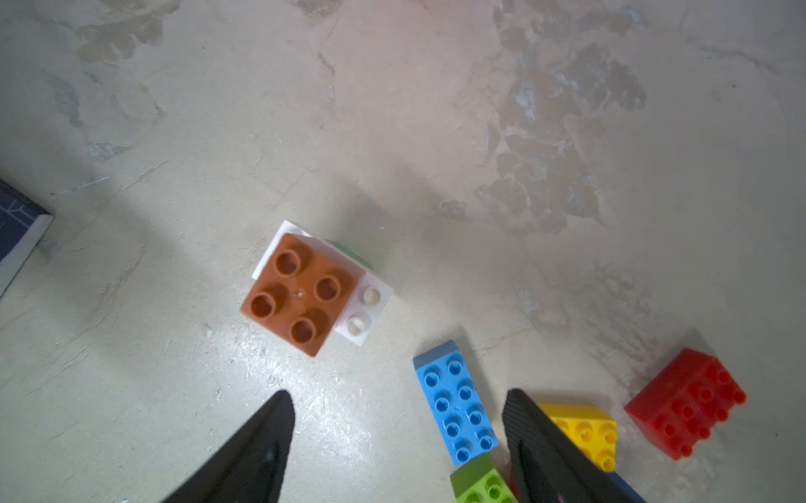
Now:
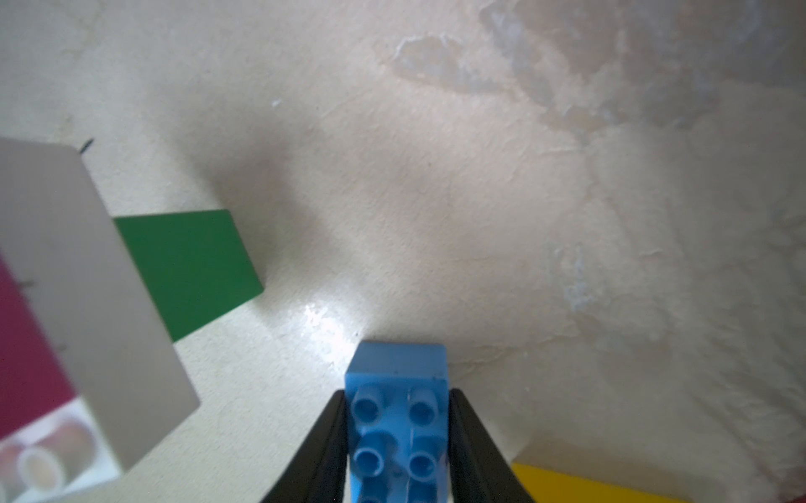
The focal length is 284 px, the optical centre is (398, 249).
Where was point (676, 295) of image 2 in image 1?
[568, 302]
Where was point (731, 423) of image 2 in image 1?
[601, 360]
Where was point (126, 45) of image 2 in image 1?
[305, 203]
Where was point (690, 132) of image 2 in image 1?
[559, 235]
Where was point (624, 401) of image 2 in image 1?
[556, 357]
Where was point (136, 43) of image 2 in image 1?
[311, 202]
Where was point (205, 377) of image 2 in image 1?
[334, 381]
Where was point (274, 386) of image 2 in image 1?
[378, 379]
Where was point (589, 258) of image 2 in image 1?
[530, 289]
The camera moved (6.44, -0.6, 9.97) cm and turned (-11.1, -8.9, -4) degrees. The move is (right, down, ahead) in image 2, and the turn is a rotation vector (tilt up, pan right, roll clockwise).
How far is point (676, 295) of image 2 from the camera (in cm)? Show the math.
Same point in image 1: (568, 302)
Lens distortion: small
Without the rotation = (568, 302) rotated by (11.1, 8.9, 4) degrees = (627, 263)
Parallax in x = 627 - 676 = -49 px
Pixels from centre = 627 - 398 = 229 px
Depth = (focal length × move right - pixels from centre × move ahead) / parallax = (284 × 6.44 - 229 × 9.97) / (-49) = (1828.96 - 2283.13) / (-49) = -454.17 / (-49) = 9.3 cm
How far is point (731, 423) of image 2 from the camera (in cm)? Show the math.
Same point in image 1: (601, 360)
Lens distortion: small, but non-square pixels can throw off triangulation
Depth by eye ≈ 9.5 cm
